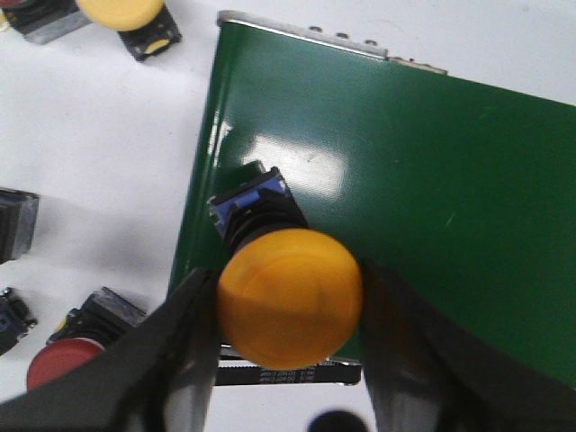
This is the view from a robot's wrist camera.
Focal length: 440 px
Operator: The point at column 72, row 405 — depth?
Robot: 60mm
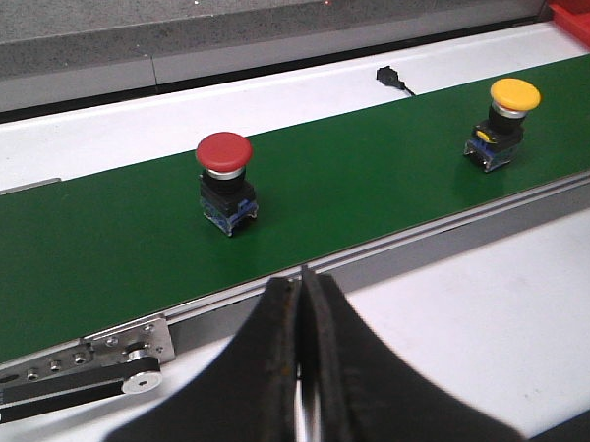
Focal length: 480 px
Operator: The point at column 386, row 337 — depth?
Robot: 399mm
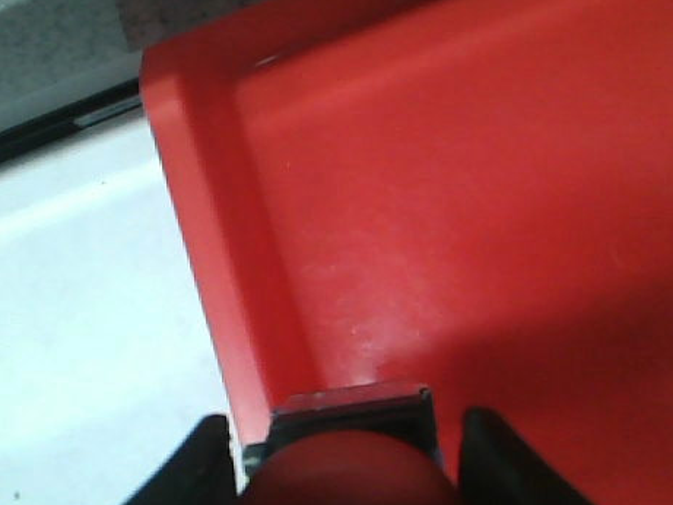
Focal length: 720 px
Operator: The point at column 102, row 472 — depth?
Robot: 256mm
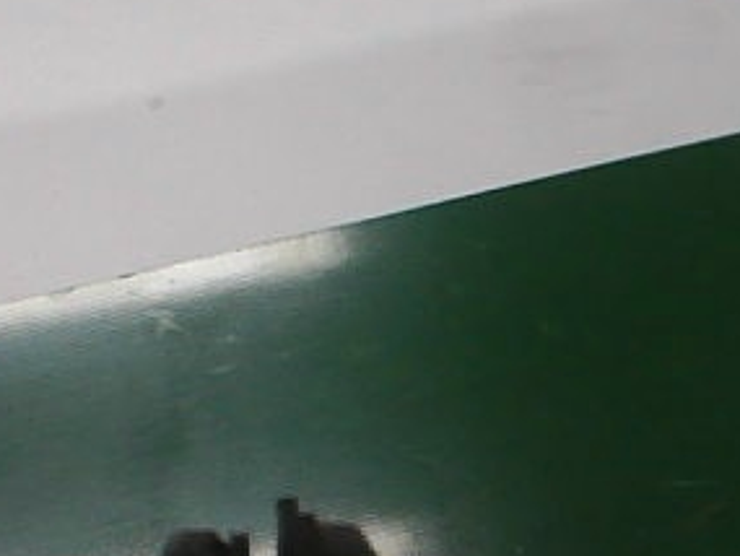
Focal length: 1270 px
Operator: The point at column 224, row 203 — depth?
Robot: 368mm
